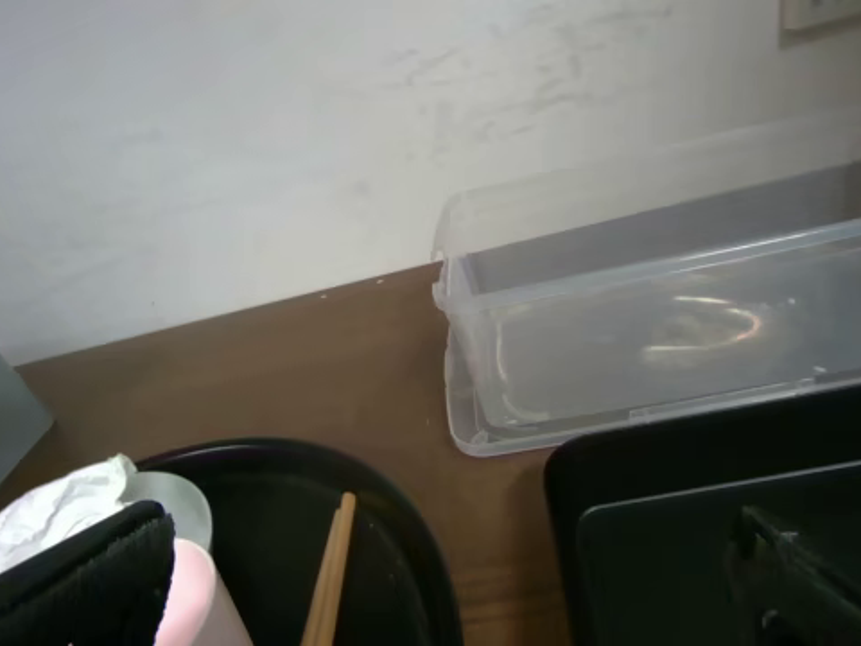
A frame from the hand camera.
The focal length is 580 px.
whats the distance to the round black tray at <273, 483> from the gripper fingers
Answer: Roughly 309 millimeters
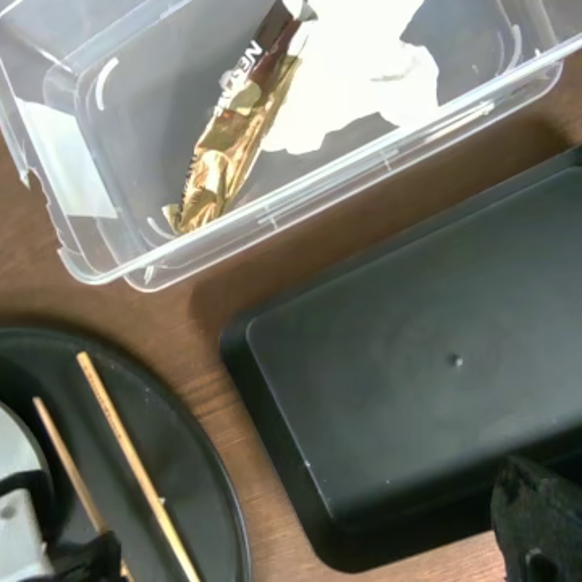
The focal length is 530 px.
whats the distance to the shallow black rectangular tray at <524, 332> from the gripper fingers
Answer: Roughly 301 millimeters
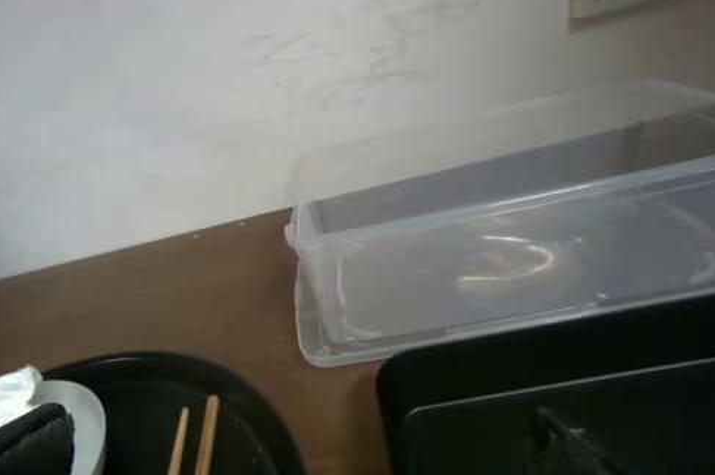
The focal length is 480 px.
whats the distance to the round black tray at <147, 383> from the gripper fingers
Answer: Roughly 316 millimeters
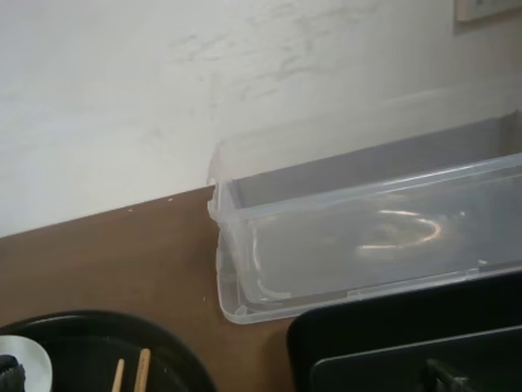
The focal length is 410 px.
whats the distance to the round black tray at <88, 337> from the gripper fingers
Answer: Roughly 317 millimeters
